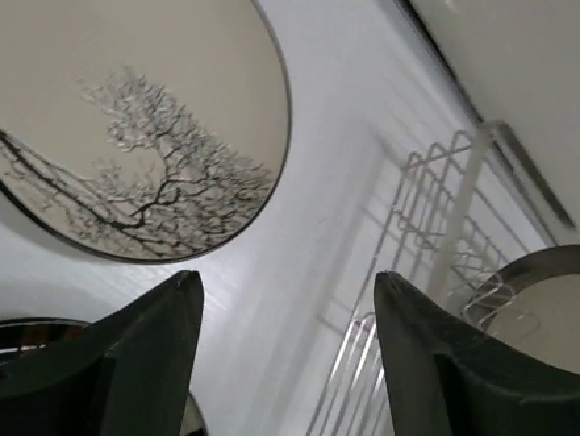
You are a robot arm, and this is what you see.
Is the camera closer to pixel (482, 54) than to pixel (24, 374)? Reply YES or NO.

NO.

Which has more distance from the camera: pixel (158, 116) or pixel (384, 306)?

The farther one is pixel (158, 116).

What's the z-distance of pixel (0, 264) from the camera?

It's 27.4 centimeters away.

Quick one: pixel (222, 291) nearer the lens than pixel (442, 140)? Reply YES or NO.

YES.

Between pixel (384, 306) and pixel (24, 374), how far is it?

The distance is about 8.2 centimeters.

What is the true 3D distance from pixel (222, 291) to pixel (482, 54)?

I'd say 39.0 centimeters.

